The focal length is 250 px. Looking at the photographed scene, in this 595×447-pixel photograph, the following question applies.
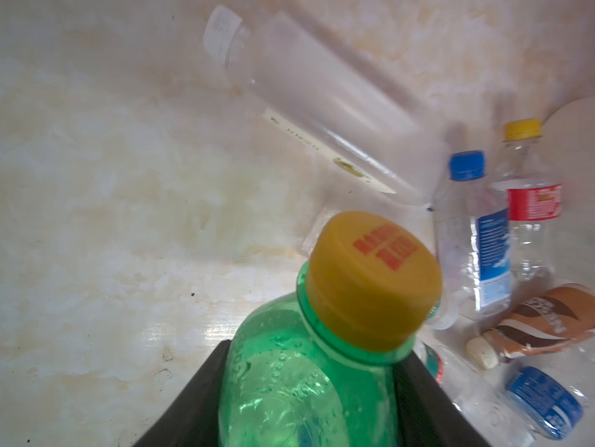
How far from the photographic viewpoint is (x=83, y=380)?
0.717 feet

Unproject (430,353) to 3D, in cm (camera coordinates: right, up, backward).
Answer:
(13.5, -12.2, -25.0)

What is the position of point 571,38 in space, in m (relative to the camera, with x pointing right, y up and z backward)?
(0.337, 0.212, -0.280)

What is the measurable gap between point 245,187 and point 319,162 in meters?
0.072

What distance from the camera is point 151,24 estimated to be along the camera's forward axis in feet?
0.605

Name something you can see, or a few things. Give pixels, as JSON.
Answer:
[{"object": "green bottle", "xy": [294, 386]}]

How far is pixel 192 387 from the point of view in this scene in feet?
0.221

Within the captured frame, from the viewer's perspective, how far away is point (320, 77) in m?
0.171

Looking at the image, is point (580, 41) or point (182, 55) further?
point (580, 41)

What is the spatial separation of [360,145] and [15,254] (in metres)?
0.266

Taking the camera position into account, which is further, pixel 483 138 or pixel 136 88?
pixel 483 138

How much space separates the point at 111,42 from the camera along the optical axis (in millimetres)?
181

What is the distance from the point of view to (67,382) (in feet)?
0.708

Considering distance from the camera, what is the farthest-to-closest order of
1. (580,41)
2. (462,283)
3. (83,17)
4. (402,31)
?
1. (580,41)
2. (462,283)
3. (402,31)
4. (83,17)

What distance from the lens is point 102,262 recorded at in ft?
0.675

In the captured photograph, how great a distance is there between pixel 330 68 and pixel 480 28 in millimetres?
210

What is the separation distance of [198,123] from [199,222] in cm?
7.6

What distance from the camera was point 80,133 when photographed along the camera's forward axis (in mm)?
187
